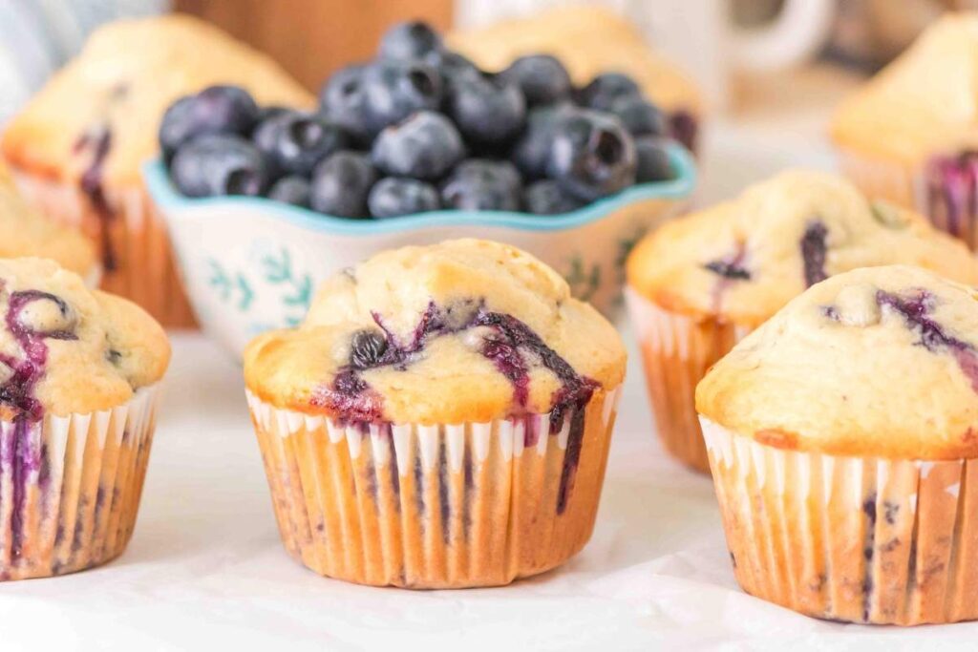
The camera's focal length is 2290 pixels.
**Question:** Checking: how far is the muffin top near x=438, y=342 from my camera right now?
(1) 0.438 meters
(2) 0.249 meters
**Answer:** 1

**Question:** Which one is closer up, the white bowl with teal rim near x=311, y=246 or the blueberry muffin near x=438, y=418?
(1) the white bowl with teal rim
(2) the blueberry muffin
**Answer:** 2

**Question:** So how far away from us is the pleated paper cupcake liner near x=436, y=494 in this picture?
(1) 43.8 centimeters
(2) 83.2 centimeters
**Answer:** 1

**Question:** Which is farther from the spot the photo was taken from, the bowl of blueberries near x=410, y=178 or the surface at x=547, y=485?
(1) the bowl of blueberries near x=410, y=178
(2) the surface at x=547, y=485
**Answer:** 1

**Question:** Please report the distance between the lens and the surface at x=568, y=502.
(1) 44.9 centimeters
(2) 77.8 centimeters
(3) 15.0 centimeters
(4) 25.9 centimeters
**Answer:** 1

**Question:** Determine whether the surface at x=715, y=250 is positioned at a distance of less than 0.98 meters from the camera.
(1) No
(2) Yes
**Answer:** 2

